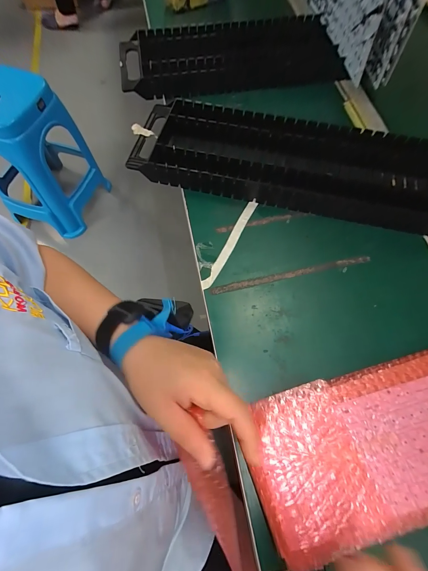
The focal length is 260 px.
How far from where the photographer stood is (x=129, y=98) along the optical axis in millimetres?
1813

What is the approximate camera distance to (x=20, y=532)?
0.11m

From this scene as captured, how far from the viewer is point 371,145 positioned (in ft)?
1.32

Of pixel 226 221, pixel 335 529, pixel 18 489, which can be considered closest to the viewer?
pixel 18 489

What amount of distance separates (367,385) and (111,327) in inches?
10.06

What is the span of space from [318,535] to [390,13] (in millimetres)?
621

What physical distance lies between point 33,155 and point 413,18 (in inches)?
44.38

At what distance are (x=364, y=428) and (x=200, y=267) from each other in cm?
24.3

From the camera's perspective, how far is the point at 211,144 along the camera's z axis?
17.11 inches

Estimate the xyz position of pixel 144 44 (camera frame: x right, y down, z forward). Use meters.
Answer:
(-0.131, -0.425, 0.523)

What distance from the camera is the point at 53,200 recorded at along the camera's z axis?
1128 millimetres

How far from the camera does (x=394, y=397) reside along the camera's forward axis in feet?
0.80

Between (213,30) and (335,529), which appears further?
(213,30)

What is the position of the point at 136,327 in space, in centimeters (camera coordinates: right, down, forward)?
(-7.5, 4.3, 23.5)

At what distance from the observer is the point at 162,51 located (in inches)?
20.58

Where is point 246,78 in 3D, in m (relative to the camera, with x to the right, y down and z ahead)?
(0.051, -0.342, 0.493)

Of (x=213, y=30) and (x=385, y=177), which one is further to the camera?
(x=213, y=30)

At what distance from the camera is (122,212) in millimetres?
1479

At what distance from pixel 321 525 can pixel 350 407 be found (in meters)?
0.10

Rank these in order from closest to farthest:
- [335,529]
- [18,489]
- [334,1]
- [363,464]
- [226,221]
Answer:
[18,489]
[335,529]
[363,464]
[226,221]
[334,1]

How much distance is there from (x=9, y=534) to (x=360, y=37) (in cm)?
64.7

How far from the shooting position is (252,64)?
1.600 ft

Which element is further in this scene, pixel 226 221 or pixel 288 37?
pixel 288 37
